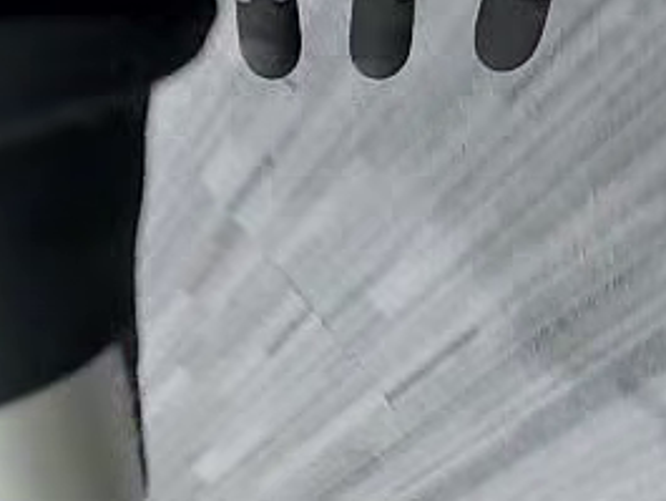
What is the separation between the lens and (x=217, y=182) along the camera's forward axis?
2.720 ft

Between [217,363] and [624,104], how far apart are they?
22.88 inches

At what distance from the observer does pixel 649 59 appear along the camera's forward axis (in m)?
0.56

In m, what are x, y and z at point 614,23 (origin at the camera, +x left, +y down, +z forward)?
(-0.208, -0.167, 0.560)

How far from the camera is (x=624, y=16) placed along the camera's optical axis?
1.825ft

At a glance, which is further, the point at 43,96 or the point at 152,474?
the point at 152,474

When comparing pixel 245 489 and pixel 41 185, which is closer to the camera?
pixel 41 185

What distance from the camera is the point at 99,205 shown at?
0.07m

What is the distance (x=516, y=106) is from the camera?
0.61 meters

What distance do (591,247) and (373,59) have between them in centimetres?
47.6

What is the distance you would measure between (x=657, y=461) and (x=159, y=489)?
0.76m

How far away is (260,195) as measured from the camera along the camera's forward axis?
31.27 inches

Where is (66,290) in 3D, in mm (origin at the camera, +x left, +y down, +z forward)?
(23, 4, 67)

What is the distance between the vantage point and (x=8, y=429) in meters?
0.07

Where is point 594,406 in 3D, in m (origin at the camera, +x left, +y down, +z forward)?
(-0.228, 0.136, 0.663)

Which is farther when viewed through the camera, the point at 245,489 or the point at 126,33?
the point at 245,489

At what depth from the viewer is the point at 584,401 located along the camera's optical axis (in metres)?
0.67

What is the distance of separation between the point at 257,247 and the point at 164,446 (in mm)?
422

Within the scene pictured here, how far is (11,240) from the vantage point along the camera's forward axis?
0.06m

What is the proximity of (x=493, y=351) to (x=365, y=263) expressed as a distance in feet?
0.49

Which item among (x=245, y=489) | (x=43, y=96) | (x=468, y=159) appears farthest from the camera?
(x=245, y=489)

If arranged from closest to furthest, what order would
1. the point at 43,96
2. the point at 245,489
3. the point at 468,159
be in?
the point at 43,96 → the point at 468,159 → the point at 245,489

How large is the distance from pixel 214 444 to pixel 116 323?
3.215ft
